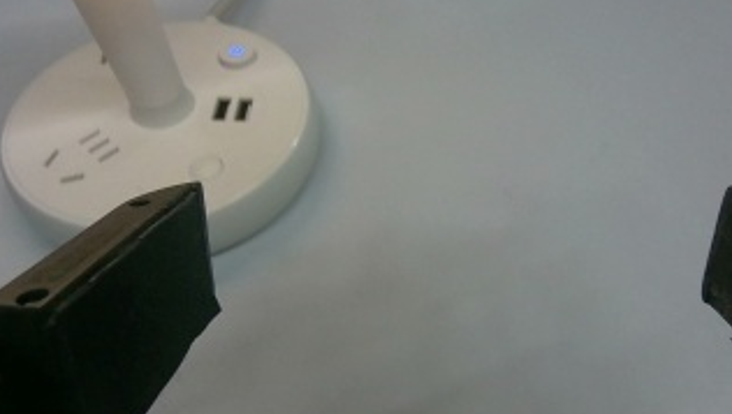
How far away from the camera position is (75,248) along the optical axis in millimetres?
74

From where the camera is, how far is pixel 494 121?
24.4cm

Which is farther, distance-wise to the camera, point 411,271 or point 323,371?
point 411,271

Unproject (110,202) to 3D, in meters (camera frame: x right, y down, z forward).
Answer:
(-0.088, -0.002, 0.183)

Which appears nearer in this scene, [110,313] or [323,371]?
[110,313]

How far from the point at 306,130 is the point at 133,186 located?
0.066m

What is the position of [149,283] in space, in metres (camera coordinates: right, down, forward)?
(-0.031, 0.011, 0.076)

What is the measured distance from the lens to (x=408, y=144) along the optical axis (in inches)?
9.25

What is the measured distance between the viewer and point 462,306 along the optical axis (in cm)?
19.0

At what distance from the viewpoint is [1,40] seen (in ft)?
0.904

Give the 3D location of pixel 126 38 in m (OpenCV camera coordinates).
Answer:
(-0.078, -0.056, 0.170)

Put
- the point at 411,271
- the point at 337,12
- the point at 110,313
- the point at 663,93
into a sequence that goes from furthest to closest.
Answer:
the point at 337,12
the point at 663,93
the point at 411,271
the point at 110,313

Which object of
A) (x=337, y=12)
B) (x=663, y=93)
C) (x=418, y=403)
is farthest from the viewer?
(x=337, y=12)

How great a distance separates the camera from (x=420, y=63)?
0.874 ft

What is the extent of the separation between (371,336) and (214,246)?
67 mm

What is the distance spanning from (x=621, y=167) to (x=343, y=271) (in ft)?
0.457

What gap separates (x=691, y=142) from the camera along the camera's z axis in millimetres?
236

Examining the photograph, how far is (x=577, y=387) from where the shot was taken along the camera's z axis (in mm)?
173

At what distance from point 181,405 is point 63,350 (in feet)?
0.401

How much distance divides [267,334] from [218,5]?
0.197 m

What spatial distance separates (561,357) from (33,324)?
16.6 centimetres

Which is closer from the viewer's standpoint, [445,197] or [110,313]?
[110,313]

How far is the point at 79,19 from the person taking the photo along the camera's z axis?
0.286m
